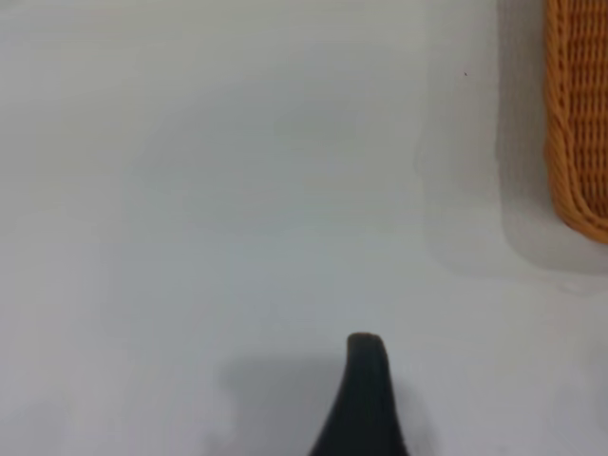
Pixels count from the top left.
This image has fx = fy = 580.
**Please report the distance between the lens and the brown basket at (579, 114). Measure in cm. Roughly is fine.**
45 cm.

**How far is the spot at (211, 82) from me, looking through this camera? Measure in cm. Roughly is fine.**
51 cm.

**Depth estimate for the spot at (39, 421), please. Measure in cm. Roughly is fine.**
45 cm.

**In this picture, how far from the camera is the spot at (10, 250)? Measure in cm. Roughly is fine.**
48 cm.

